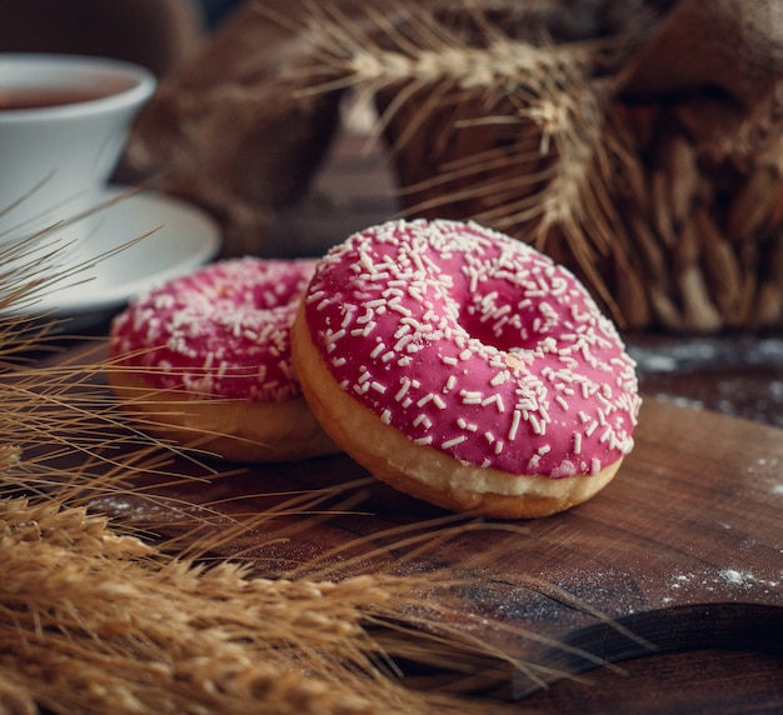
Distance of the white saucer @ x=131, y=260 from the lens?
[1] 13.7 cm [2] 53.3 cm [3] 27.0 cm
2
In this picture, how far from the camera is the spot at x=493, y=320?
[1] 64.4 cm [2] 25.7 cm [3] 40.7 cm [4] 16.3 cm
3
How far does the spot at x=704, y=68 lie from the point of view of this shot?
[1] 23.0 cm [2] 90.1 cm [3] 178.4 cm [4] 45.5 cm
4
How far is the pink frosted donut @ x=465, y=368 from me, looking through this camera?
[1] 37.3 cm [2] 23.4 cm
1
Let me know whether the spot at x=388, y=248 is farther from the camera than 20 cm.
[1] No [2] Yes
2
